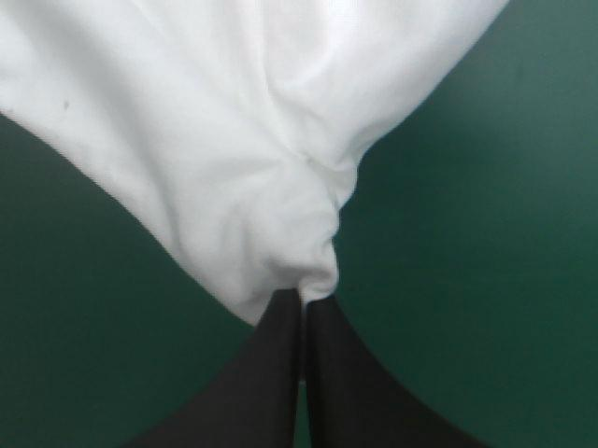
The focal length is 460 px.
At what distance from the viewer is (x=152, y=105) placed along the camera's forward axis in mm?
139

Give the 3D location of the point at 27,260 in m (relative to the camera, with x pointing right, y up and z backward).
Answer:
(-0.124, -0.027, -0.214)

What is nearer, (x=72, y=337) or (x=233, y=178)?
(x=233, y=178)

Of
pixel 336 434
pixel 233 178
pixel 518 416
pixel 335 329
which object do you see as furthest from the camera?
pixel 518 416

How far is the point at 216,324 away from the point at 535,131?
5.94 inches

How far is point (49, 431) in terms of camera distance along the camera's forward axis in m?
0.254

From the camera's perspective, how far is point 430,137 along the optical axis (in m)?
0.160

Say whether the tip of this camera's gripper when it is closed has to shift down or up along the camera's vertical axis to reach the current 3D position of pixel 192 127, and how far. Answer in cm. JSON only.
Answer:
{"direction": "up", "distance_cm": 5.5}

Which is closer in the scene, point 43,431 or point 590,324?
point 590,324

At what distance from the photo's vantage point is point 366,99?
0.437 ft

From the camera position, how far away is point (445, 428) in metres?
0.064

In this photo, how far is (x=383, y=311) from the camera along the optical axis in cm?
18.9

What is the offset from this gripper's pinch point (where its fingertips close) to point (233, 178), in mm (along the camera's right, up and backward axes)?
(-21, 39, -17)

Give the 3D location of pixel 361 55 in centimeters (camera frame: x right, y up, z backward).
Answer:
(1.8, 4.2, -13.1)

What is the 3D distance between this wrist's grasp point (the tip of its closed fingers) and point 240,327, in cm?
9.3

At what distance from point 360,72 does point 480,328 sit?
0.117 meters

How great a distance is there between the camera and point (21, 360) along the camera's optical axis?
235 mm

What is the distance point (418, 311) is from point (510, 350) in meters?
0.040

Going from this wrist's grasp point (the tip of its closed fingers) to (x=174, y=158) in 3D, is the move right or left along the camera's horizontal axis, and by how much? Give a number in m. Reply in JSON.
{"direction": "left", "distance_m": 0.039}

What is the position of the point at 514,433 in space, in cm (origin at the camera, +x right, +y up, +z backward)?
(9.4, -10.0, -20.1)

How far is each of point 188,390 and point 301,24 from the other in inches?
7.11

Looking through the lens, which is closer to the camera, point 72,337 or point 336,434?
point 336,434

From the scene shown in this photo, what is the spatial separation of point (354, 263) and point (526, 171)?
7.0 centimetres

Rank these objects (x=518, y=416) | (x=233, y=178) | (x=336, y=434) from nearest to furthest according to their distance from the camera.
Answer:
(x=336, y=434) → (x=233, y=178) → (x=518, y=416)

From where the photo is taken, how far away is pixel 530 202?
0.163m

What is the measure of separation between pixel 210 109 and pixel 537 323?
0.481 feet

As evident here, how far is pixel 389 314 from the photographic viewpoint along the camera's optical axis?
19.0 cm
